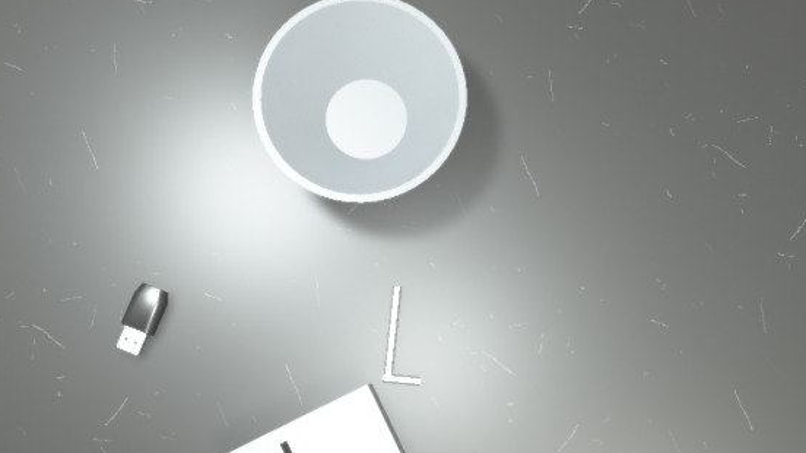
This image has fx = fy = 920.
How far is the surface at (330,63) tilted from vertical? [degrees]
35
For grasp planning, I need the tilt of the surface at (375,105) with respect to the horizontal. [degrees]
0
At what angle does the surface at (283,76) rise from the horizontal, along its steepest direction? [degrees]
56
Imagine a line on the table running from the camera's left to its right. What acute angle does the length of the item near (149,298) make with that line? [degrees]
68
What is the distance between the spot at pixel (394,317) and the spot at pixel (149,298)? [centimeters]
12.7
